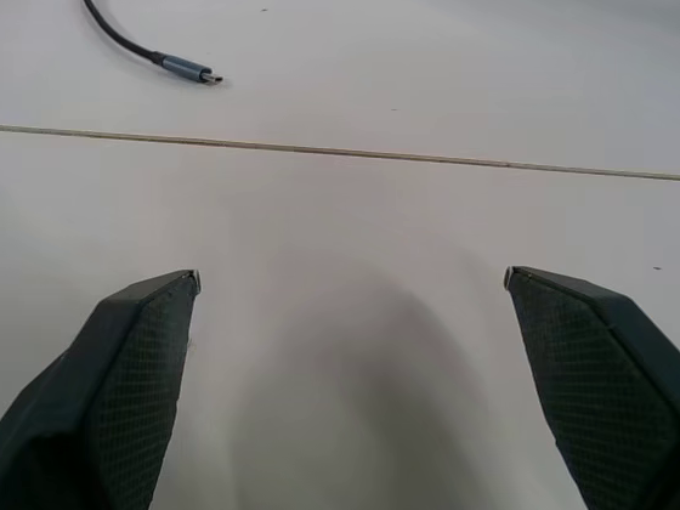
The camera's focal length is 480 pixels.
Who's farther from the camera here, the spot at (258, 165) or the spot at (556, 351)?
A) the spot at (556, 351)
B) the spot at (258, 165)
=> B)
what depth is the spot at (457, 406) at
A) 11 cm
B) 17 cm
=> A)
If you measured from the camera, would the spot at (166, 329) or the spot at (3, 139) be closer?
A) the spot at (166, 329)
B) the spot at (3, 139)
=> A)
